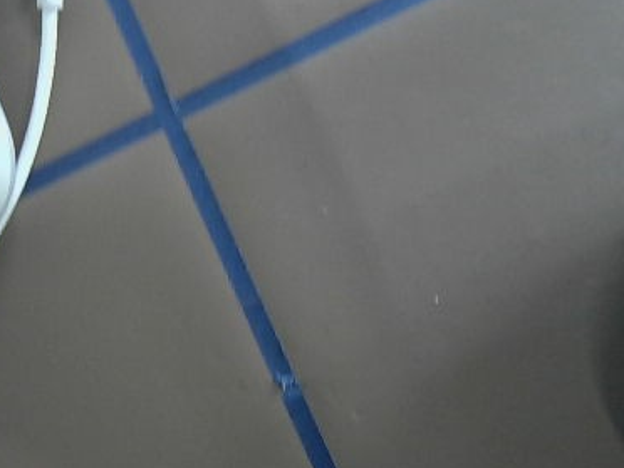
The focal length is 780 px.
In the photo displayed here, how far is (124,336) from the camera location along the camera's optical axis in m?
0.357

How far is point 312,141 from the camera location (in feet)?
1.168

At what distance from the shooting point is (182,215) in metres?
0.358

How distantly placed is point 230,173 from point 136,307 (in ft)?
0.249

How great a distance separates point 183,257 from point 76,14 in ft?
0.403

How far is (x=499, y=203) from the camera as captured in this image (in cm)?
35.1

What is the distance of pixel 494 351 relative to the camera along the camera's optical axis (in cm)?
34.9

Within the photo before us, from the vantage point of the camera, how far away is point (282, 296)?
1.163 feet

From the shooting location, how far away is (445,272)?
1.153 ft

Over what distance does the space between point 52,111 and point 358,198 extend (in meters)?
0.148

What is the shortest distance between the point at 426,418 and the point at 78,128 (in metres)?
0.208

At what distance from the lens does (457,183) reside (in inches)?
13.88

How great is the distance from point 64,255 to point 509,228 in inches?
7.97

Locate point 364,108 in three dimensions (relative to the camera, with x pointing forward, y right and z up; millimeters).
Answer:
(355, 23, 56)

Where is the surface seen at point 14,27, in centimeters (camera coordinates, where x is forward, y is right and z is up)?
(36.1, -13.8, 9.6)

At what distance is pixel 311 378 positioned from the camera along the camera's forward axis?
0.353m

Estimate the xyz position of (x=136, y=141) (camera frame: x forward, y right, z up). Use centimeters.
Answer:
(35.9, -8.1, 4.3)

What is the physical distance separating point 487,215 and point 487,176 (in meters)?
0.017
